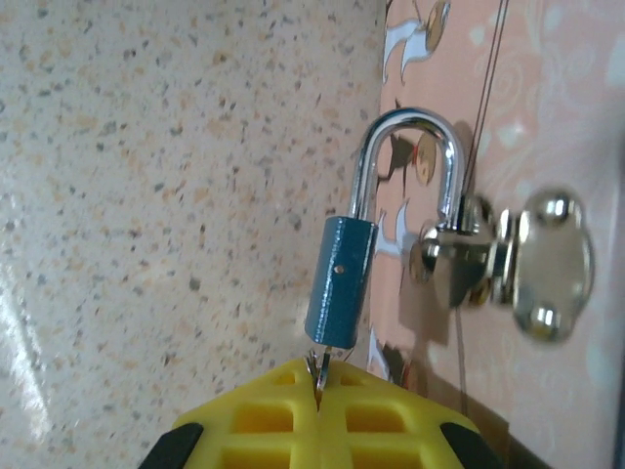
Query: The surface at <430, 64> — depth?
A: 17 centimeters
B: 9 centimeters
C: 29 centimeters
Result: B: 9 centimeters
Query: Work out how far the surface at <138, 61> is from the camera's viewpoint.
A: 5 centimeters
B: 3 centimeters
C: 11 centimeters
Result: C: 11 centimeters
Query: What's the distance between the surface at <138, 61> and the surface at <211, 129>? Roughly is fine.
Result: 3 centimeters
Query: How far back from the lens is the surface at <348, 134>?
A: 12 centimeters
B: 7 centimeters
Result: A: 12 centimeters
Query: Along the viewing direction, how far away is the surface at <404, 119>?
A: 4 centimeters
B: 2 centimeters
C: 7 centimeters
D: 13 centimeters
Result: C: 7 centimeters
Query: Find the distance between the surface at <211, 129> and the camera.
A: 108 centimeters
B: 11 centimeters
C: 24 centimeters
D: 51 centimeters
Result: B: 11 centimeters
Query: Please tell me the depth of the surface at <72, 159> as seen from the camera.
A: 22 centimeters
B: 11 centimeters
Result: B: 11 centimeters
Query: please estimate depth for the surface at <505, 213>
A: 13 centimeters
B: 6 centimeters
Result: B: 6 centimeters
